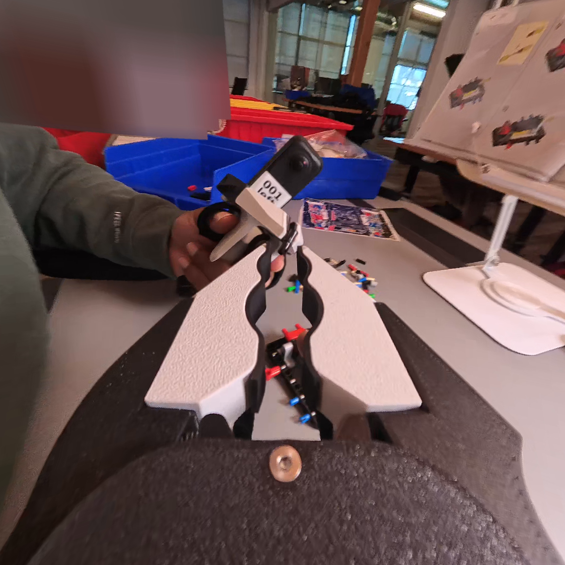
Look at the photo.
> Now find how far the sticker sheet at [341, 219] is from the instruction stand at [524, 88]. Reply in plain English.
The direct distance between the instruction stand at [524, 88] and the sticker sheet at [341, 219] works out to 33.0 cm.
> How big is the depth gap between the red bin at [278, 123] and point [30, 296]? Reply in plain English.
Seen from the camera, the red bin at [278, 123] lies further off than point [30, 296] by about 55.0 cm.
> Is the black pin at [291, 235] more distant from the camera than 10 cm?
Yes.
